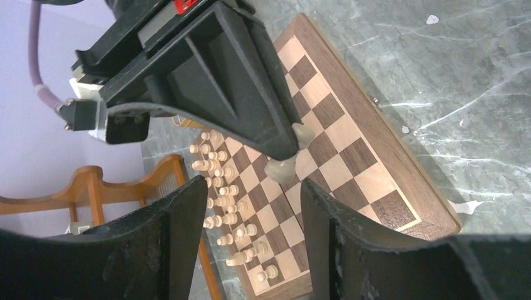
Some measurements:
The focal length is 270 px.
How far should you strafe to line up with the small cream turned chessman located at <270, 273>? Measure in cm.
right: 1.3 cm
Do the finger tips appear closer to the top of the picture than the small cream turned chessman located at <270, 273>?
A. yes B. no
A.
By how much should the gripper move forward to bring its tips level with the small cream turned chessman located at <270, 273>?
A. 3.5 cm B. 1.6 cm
B.
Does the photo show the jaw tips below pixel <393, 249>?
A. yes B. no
B.
